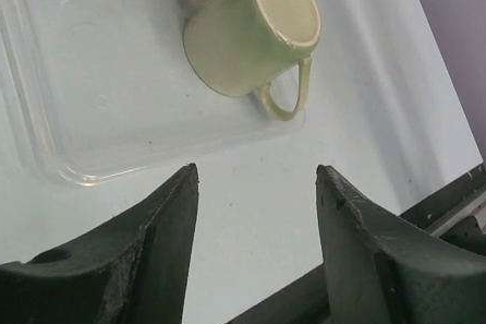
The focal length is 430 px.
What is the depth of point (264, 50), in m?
0.325
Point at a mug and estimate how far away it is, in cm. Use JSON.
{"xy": [258, 31], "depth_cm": 31.6}
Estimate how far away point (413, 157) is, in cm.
57.1
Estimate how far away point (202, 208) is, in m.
0.328
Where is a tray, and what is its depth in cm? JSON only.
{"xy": [116, 104], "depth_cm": 30.9}
